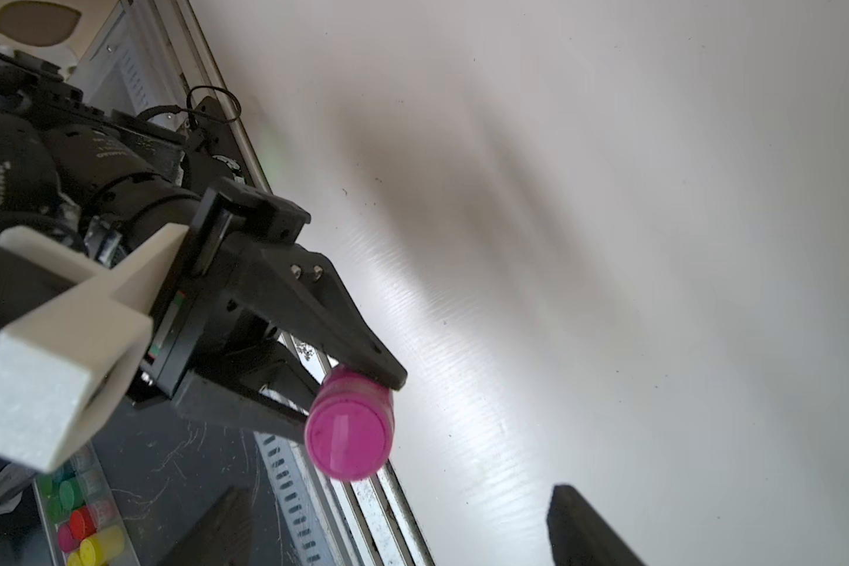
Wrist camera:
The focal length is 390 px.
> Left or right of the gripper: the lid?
Left
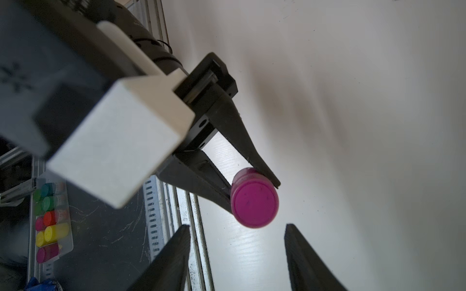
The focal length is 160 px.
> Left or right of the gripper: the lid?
Right
